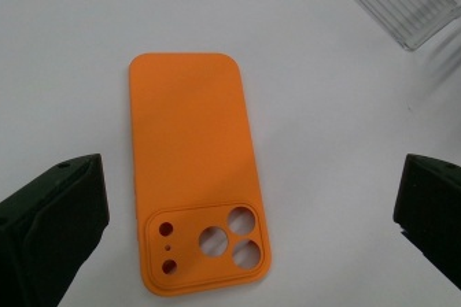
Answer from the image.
the phone case near (195,165) real width	0.07 m
the phone case near (195,165) range from camera	0.18 m
length (the phone case near (195,165))	0.15 m
